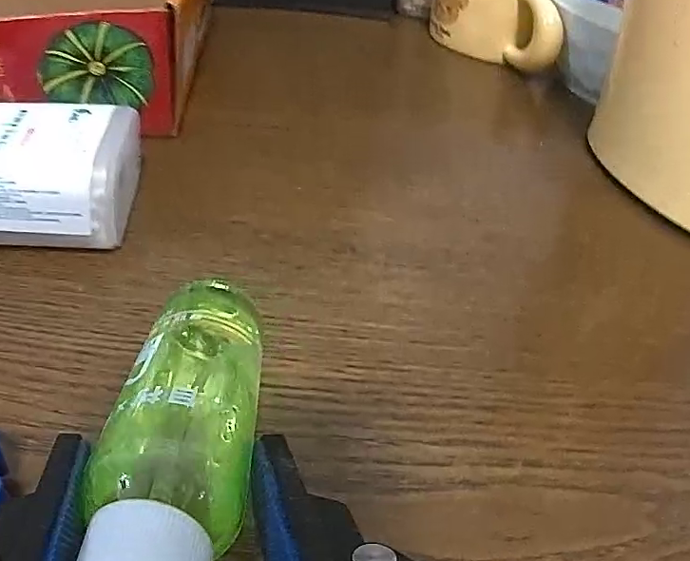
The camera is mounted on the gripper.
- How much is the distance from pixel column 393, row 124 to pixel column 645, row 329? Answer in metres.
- ~0.178 metres
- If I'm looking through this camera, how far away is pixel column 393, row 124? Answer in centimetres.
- Around 32.8 centimetres.
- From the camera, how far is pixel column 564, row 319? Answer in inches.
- Its depth is about 8.9 inches.
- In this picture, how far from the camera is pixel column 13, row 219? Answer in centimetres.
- Looks like 18.6 centimetres.
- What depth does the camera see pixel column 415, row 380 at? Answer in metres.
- I'd say 0.189 metres.
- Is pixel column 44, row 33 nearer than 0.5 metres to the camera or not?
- yep
